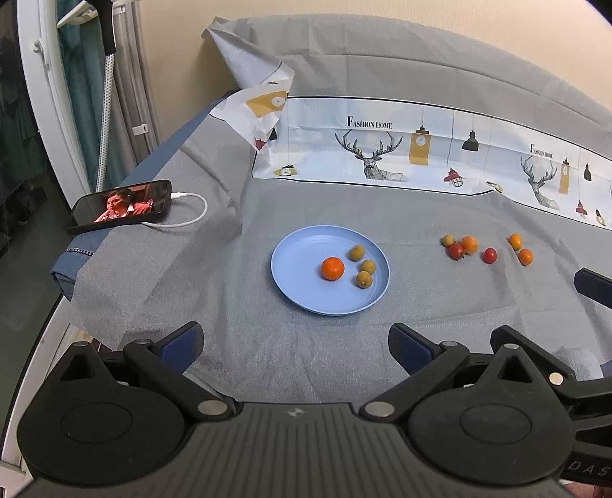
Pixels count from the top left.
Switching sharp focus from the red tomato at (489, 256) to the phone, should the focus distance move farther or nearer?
Nearer.
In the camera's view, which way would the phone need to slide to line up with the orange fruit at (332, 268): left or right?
Right.
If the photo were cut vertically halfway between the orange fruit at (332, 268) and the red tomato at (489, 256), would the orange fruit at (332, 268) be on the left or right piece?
Left.
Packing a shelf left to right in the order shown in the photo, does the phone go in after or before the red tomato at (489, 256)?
Before.
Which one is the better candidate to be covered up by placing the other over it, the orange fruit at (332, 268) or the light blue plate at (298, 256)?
The orange fruit.
